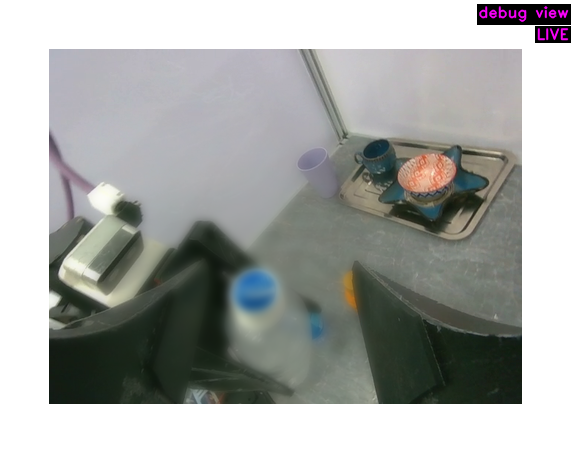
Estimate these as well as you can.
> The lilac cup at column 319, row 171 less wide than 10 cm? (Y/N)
Y
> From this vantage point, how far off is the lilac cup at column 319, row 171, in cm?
74.6 cm
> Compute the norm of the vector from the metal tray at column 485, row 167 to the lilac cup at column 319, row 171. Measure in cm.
37.6 cm
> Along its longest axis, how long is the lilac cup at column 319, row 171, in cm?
14.0 cm
